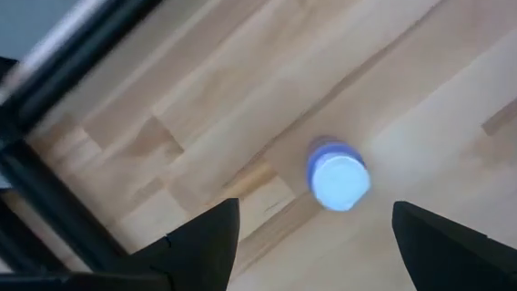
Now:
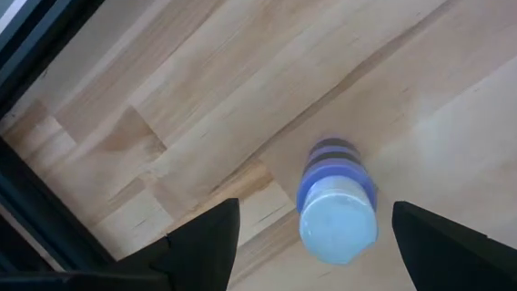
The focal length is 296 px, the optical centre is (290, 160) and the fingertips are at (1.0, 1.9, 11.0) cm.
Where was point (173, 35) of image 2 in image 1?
[193, 55]
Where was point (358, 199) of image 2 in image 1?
[356, 162]
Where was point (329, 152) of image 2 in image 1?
[326, 145]
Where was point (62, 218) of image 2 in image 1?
[85, 217]
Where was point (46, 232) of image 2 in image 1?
[73, 229]
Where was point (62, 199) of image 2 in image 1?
[84, 201]
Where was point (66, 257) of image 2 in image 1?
[92, 254]
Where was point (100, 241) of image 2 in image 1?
[117, 238]
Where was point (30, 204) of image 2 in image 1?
[58, 204]
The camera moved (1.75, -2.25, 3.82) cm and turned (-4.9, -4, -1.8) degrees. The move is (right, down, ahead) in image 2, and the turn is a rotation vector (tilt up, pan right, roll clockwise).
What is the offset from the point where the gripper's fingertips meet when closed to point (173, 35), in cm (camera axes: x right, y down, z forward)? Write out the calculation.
Same point in image 1: (193, 55)
Lens distortion: small
With the camera's turn undone = (193, 55) rotated by (4.9, 4, 1.8) degrees = (216, 25)
Shift in x = 216 - 173 = 43 px
Pixels from centre = 216 - 290 = -74 px
Depth = (focal length × move right - pixels from centre × move ahead) / shift = (296 × 1.75 - (-74) × 3.82) / 43 = (518 - (-282.68)) / 43 = 800.68 / 43 = 18.6 cm
Right of the camera = (x - centre x) × depth / focal length = (173 - 290) × 18.6 / 296 = -7.4 cm
Down from the camera = (y - centre y) × depth / focal length = (35 - 160) × 18.6 / 296 = -7.9 cm
Offset = (right, down, depth) - fingertips = (-7.4, -7.9, 18.6) - (1.0, 1.9, 11.0) = (-8.4, -9.8, 7.6) cm
Between the fingers? no
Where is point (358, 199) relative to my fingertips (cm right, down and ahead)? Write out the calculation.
Same point in image 1: (356, 162)
Lens distortion: small
With the camera's turn undone = (356, 162) rotated by (4.9, 4, 1.8) degrees = (379, 139)
Shift in y = 139 - 199 = -60 px
Pixels from centre = 139 - 160 = -21 px
Depth = (focal length × move down - pixels from centre × move ahead) / shift = (296 × (-2.25) - (-21) × 3.82) / (-60) = (-666 - (-80.22)) / (-60) = -585.78 / (-60) = 9.8 cm
Right of the camera = (x - centre x) × depth / focal length = (358 - 290) × 9.8 / 296 = 2.3 cm
Down from the camera = (y - centre y) × depth / focal length = (199 - 160) × 9.8 / 296 = 1.3 cm
Offset = (right, down, depth) - fingertips = (2.3, 1.3, 9.8) - (1.0, 1.9, 11.0) = (1.3, -0.6, -1.2) cm
Between the fingers? yes
